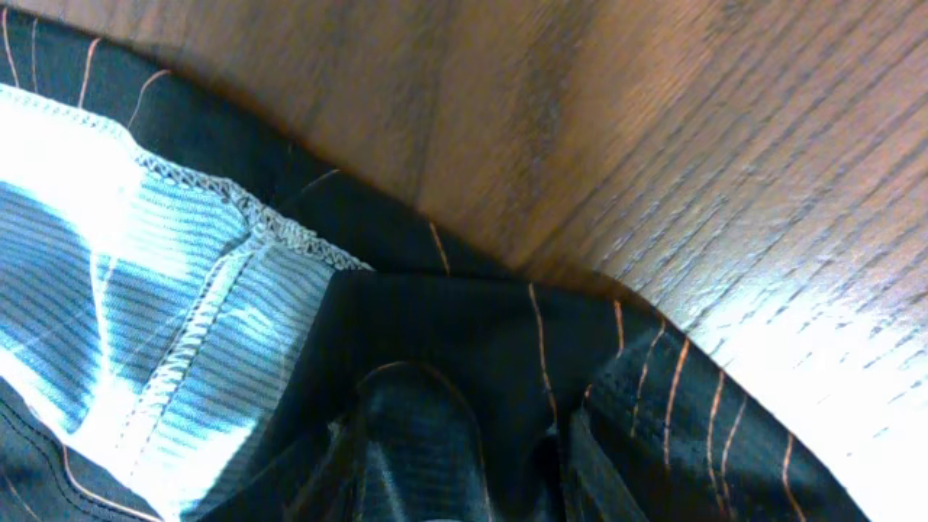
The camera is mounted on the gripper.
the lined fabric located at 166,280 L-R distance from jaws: 6 centimetres to the left
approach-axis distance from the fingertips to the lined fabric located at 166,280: 2 centimetres
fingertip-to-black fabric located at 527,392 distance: 2 centimetres
